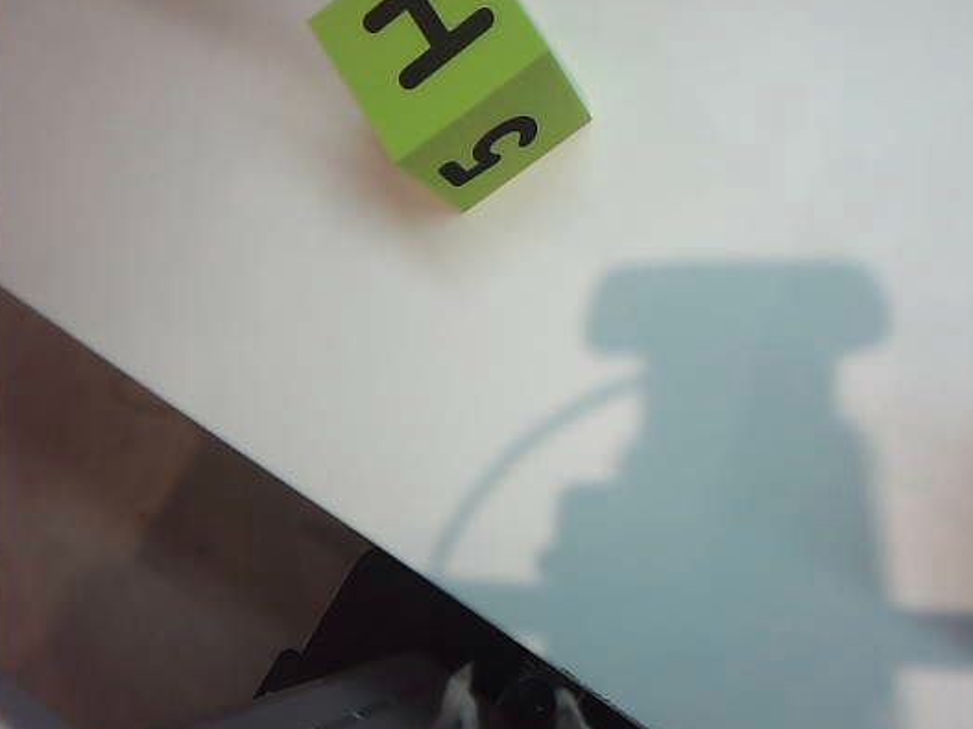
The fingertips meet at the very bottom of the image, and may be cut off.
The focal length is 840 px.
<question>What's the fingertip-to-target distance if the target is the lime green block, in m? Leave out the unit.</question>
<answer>0.178</answer>
